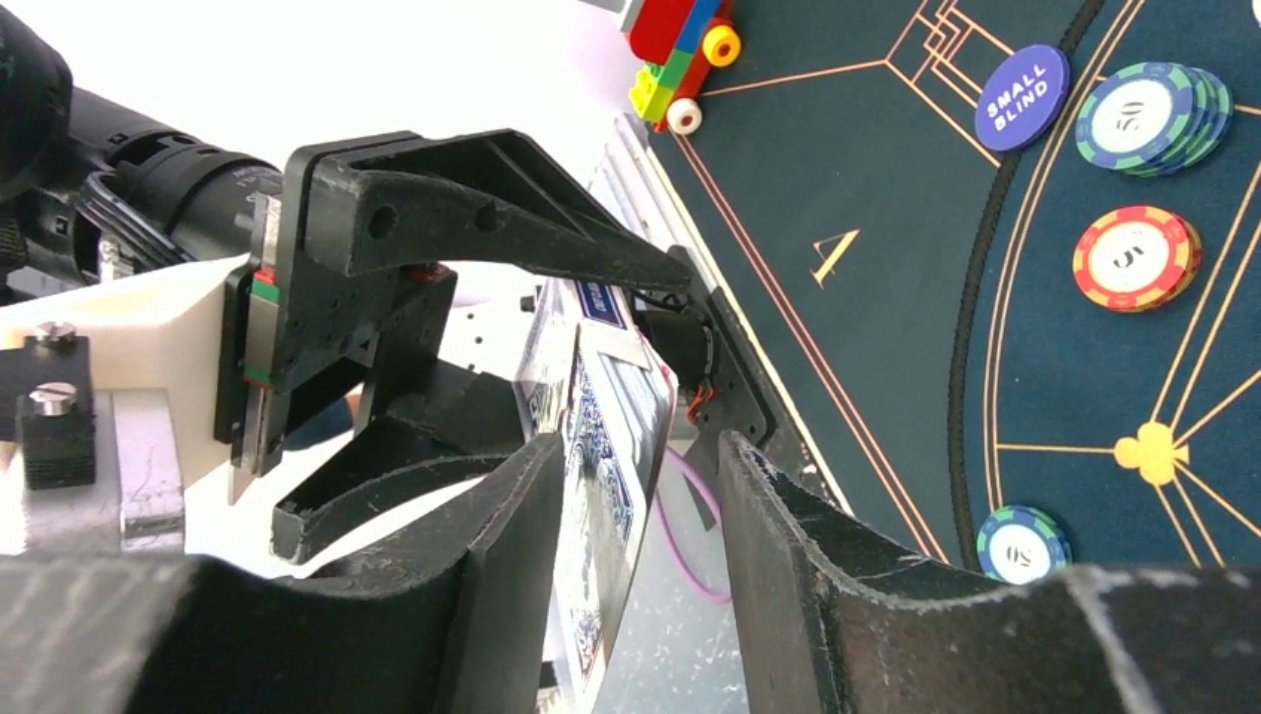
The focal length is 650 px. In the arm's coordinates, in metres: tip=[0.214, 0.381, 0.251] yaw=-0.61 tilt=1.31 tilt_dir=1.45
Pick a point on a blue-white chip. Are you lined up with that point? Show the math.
Blue-white chip: pixel (1022, 542)
Going straight down, the gripper lands at: (634, 479)
Offset right in the image ≈ -0.044 m, after correcting for the viewing angle (in raw pixels, the point is right of the landing spot)
Offset up in the image ≈ -0.023 m
Image right, in the arm's axes = (cos(yaw), sin(yaw)) = (cos(-0.61), sin(-0.61)) = (0.820, -0.573)
Image up, in the arm's axes = (-sin(yaw), cos(yaw)) = (0.573, 0.820)
Move = offset right × image right + offset up × image up = -0.044 × (0.820, -0.573) + (-0.023) × (0.573, 0.820) = (-0.049, 0.006) m
Target = tip + move = (0.214, 0.381) + (-0.049, 0.006) = (0.165, 0.387) m
Length of the move = √((-0.049)² + 0.006²) = 0.049 m
Lined up (within 0.02 m)? 0.049 ≥ 0.02, so no
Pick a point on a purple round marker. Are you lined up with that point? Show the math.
Purple round marker: pixel (1026, 85)
Going straight down, the gripper lands at: (634, 479)
Offset right in the image ≈ -0.011 m, after correcting for the viewing angle (in raw pixels, the point is right of the landing spot)
Offset up in the image ≈ 0.183 m
Image right, in the arm's axes = (cos(yaw), sin(yaw)) = (cos(-0.61), sin(-0.61)) = (0.820, -0.573)
Image up, in the arm's axes = (-sin(yaw), cos(yaw)) = (0.573, 0.820)
Move = offset right × image right + offset up × image up = -0.011 × (0.820, -0.573) + 0.183 × (0.573, 0.820) = (0.096, 0.156) m
Target = tip + move = (0.214, 0.381) + (0.096, 0.156) = (0.310, 0.537) m
Length of the move = √(0.096² + 0.156²) = 0.183 m
Lined up (within 0.02 m)? 0.183 ≥ 0.02, so no
